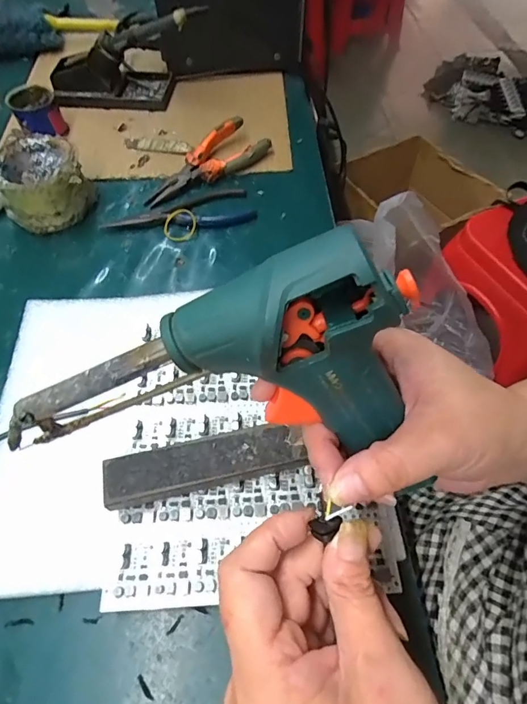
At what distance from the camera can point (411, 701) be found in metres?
0.147

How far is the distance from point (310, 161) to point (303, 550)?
0.448m

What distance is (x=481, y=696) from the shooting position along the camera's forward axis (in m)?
0.242

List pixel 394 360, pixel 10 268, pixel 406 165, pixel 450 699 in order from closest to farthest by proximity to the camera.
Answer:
pixel 394 360
pixel 450 699
pixel 10 268
pixel 406 165

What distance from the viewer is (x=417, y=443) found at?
184 mm

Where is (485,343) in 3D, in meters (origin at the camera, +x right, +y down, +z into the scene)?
(0.415, -0.015, 0.805)

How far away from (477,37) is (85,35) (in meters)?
2.348

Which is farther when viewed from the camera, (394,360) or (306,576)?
(394,360)

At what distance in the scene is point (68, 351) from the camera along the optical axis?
34.5 cm

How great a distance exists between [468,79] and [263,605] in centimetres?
217.2

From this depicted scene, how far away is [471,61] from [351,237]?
221.1cm

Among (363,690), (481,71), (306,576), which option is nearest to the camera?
(363,690)

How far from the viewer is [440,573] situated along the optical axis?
0.303 m

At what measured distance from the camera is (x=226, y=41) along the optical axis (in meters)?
0.561

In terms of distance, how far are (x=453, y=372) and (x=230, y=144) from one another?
416 millimetres

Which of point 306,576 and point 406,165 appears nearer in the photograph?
point 306,576

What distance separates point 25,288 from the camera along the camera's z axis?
0.410m

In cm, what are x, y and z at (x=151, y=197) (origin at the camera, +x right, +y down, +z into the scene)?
(-12.4, -17.1, 47.6)

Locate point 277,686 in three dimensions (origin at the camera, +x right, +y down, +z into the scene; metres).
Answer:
(0.005, 0.112, 0.145)

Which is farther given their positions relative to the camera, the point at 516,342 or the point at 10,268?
the point at 516,342

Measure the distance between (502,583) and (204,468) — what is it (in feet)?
0.692

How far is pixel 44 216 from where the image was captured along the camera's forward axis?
434mm

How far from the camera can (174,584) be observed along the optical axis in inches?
10.08
